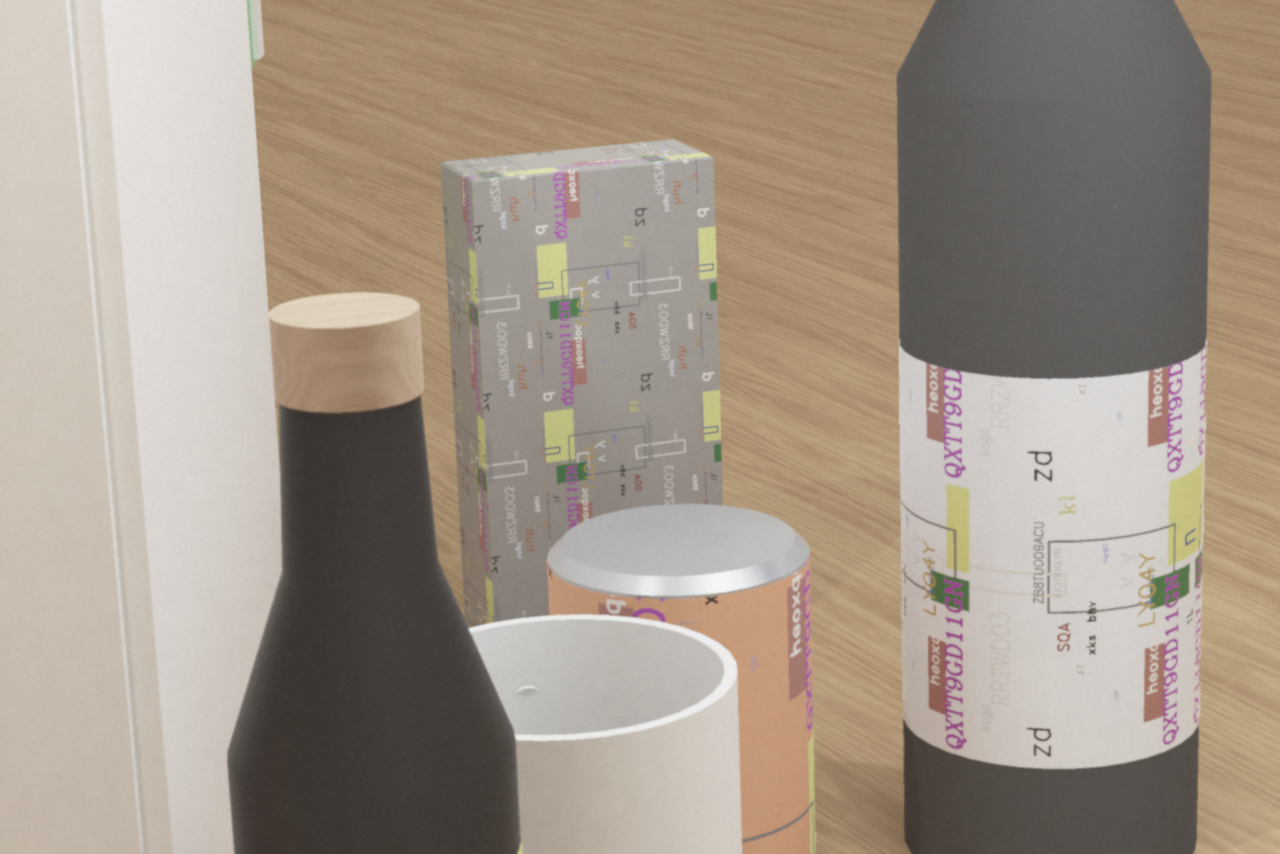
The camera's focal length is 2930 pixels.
1. How far would I have to move to get from pixel column 648, row 715 to the box at column 577, row 351 in a straight line (centimeters)? Round it. Say it as you would aloud.
Twenty-five centimetres
2. Compute the depth of the box at column 577, row 351 in camera coordinates. Give it in centimeters. Round it. Say it as you would aloud.
Ninety-nine centimetres
3. What's the length of the vector from pixel column 1148, row 673 to pixel column 439, row 287 (centimeters)? Round it. Say it as you would aloud.
Eighty-five centimetres
